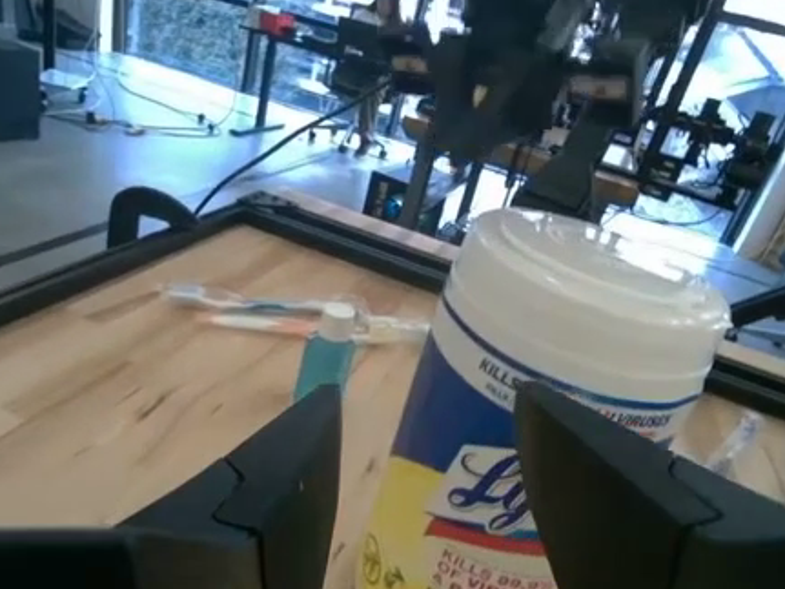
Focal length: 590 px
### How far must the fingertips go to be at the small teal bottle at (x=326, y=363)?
around 30.6 centimeters

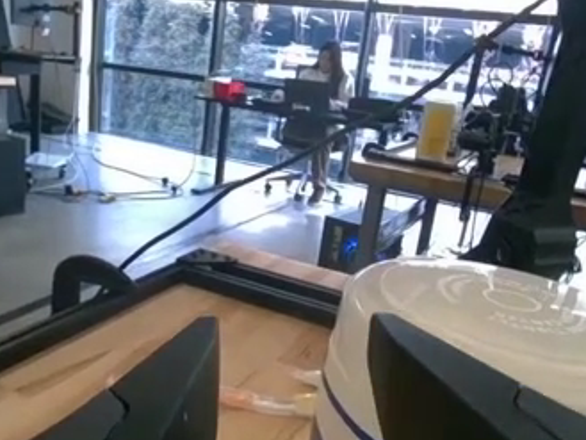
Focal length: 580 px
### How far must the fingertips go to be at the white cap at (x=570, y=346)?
around 9.4 centimeters

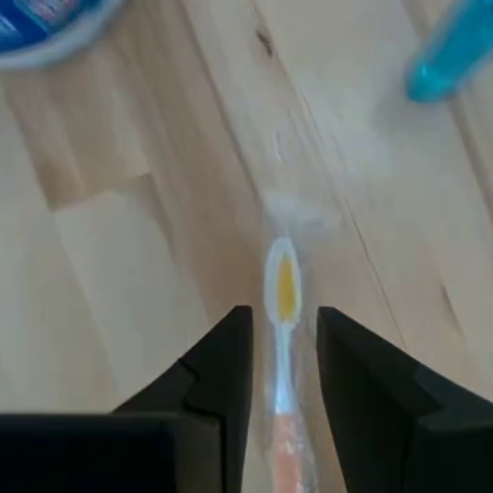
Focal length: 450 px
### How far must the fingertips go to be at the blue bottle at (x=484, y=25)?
around 9.0 centimeters

